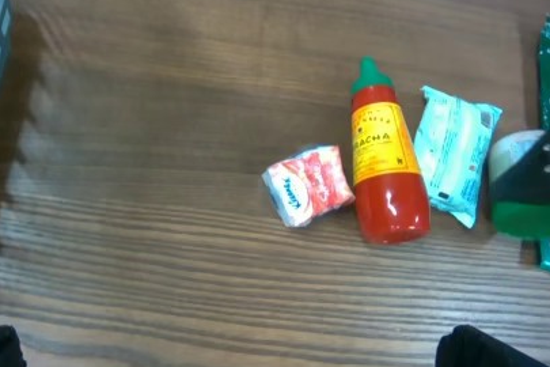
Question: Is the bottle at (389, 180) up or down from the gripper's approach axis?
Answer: The gripper should go down.

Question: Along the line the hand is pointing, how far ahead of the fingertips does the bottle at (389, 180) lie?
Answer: 26.7 cm more.

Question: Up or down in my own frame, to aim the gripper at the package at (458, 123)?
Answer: Move down.

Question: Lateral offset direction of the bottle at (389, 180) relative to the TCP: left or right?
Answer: Right, that's it.

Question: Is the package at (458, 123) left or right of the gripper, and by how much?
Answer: My estimate is 21.5 cm to the right.

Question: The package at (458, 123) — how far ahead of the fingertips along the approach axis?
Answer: It's 34.4 cm.

